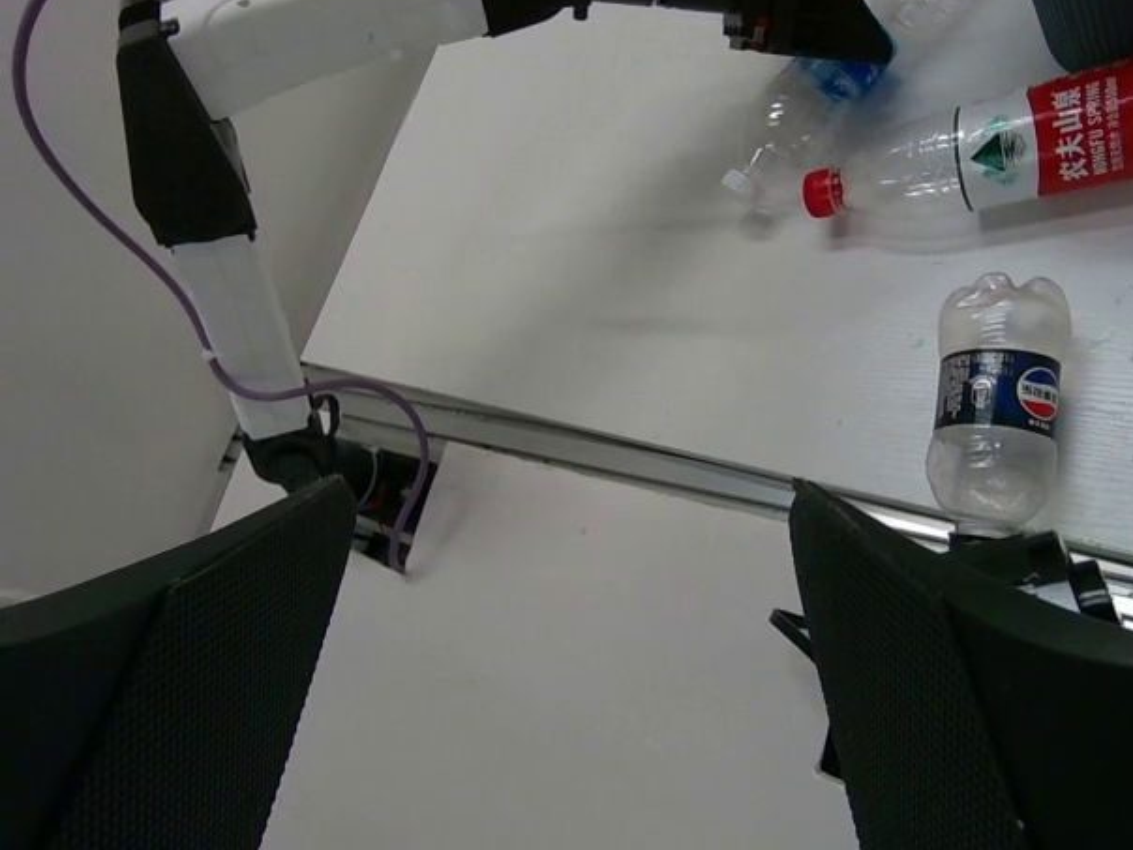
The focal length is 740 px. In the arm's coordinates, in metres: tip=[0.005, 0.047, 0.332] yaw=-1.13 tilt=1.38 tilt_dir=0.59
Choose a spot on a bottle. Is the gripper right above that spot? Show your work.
Bottle: pixel (1002, 333)
Going straight down, the gripper lands at: (960, 652)
Offset right in the image ≈ 0.061 m
Offset up in the image ≈ 0.146 m
Image right, in the arm's axes = (cos(yaw), sin(yaw)) = (cos(-1.13), sin(-1.13)) = (0.427, -0.904)
Image up, in the arm's axes = (-sin(yaw), cos(yaw)) = (0.904, 0.427)
Move = offset right · image right + offset up · image up = 0.061 · (0.427, -0.904) + 0.146 · (0.904, 0.427) = (0.158, 0.007) m
New position = tip + move = (0.005, 0.047) + (0.158, 0.007) = (0.163, 0.054) m
Length of the move = √(0.158² + 0.007²) = 0.158 m
Lined up (within 0.02 m)? 0.158 ≥ 0.02, so no
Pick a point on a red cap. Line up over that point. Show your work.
Red cap: pixel (822, 184)
Going straight down, the gripper lands at: (960, 652)
Offset right in the image ≈ -0.022 m
Offset up in the image ≈ 0.299 m
Image right, in the arm's axes = (cos(yaw), sin(yaw)) = (cos(-1.13), sin(-1.13)) = (0.427, -0.904)
Image up, in the arm's axes = (-sin(yaw), cos(yaw)) = (0.904, 0.427)
Move = offset right · image right + offset up · image up = -0.022 · (0.427, -0.904) + 0.299 · (0.904, 0.427) = (0.261, 0.148) m
New position = tip + move = (0.005, 0.047) + (0.261, 0.148) = (0.266, 0.195) m
Length of the move = √(0.261² + 0.148²) = 0.300 m
Lined up to begin with (within 0.02 m)? 0.300 ≥ 0.02, so no
